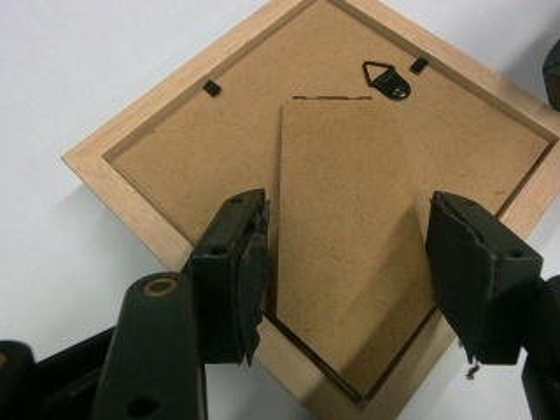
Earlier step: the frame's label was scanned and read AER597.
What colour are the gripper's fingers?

Black.

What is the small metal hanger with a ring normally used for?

Hanging the frame on a wall.

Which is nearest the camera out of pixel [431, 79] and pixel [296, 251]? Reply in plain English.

That would be pixel [296, 251].

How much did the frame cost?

Can't tell from the photo.

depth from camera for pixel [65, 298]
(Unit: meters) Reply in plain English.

About 0.138 m from the camera.

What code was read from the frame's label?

The label's code was AER597.

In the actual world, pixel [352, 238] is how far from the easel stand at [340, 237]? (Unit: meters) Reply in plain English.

It's about 0.003 m.

